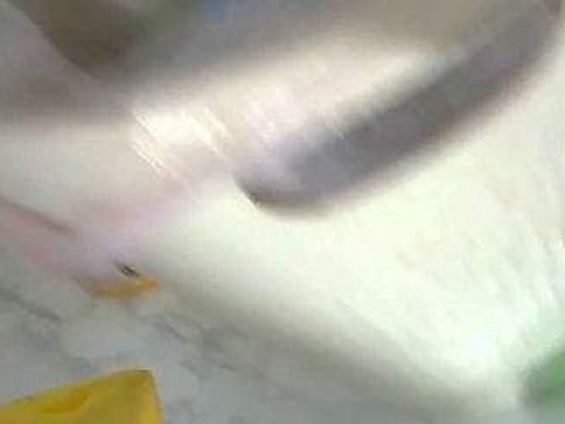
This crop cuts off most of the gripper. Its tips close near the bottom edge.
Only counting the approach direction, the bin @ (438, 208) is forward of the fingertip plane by 3.4 inches.
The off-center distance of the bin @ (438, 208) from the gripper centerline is 0.5 inches right.
